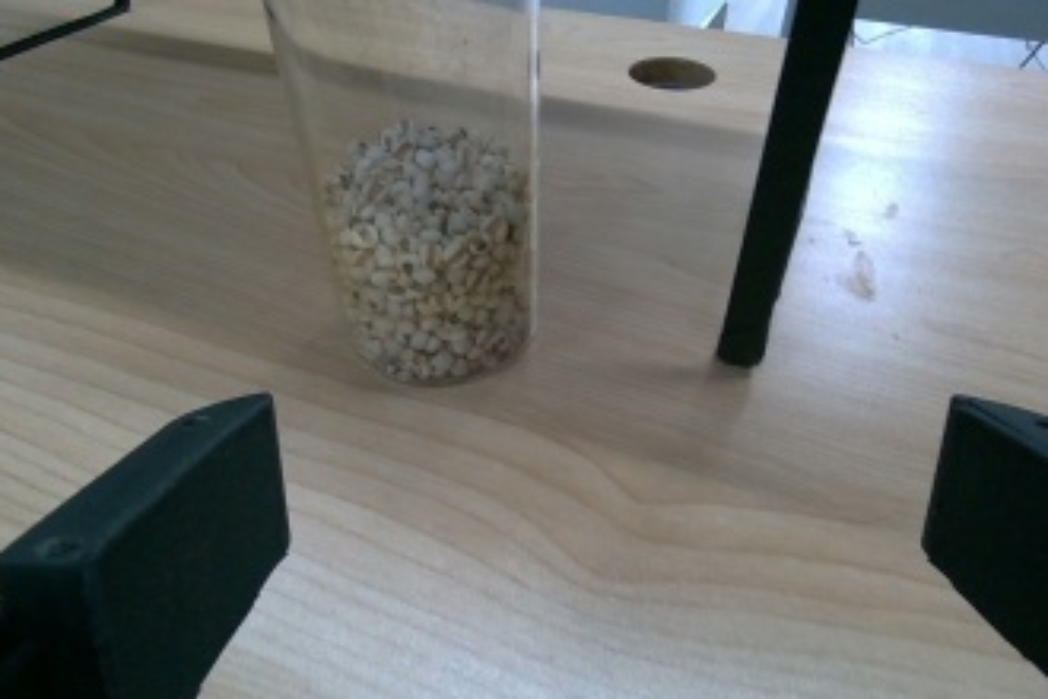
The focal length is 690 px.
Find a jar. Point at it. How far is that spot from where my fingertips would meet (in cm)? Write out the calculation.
Where the fingertips would meet: at (595, 420), depth ≈ 11.2 cm
Jar: at (411, 71), depth ≈ 15.0 cm
Ahead = object depth − fingertip depth = 15.0 − 11.2 = 3.8 cm
Right of the fingertips ≈ -3.7 cm
Down from the fingertips ≈ -7.4 cm
Total distance = √(ahead² + right² + down²) = √(3.8² + (-3.7)² + (-7.4)²) = 9.1 cm
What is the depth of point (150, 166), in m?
0.316
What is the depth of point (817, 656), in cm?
15.5
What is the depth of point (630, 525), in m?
0.179
